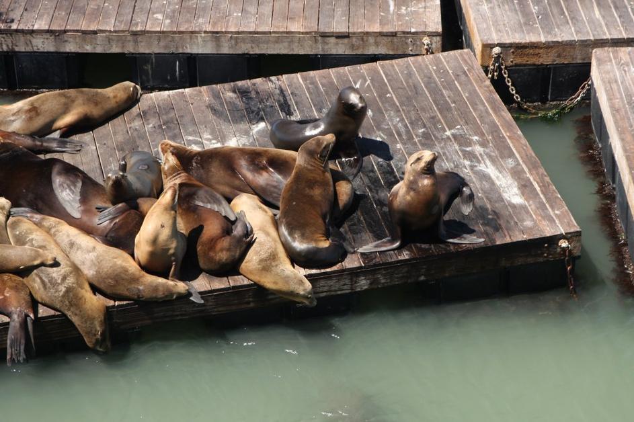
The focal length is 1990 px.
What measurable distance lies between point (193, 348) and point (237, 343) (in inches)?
11.6

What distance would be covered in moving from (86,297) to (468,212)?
9.22ft

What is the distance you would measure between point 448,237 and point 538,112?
4.70m

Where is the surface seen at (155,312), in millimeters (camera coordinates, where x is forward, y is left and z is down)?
(12562, 1016, 637)

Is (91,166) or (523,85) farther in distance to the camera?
(523,85)

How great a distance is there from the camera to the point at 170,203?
12.2 m

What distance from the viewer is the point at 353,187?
46.3 feet

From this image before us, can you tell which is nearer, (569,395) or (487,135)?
(569,395)

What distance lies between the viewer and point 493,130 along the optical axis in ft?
49.3

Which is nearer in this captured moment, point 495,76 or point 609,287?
point 609,287

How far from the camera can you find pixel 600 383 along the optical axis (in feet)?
41.2

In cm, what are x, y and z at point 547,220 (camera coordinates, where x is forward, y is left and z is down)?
(1333, -154, 6)

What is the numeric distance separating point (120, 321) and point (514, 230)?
2.69 metres

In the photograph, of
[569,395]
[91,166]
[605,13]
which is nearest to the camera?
[569,395]

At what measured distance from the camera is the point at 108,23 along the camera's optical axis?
18.0 metres

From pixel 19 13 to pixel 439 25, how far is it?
3.84m

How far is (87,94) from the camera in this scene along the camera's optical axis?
15.6 metres

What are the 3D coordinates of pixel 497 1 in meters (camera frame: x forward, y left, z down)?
(17.94, -1.62, -1.88)

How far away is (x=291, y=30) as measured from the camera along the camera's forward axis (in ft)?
57.6

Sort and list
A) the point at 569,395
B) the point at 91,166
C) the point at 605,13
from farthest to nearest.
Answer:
1. the point at 605,13
2. the point at 91,166
3. the point at 569,395

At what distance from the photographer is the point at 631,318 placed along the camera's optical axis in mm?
13312

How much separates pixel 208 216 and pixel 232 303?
0.58m

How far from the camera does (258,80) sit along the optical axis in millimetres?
16531
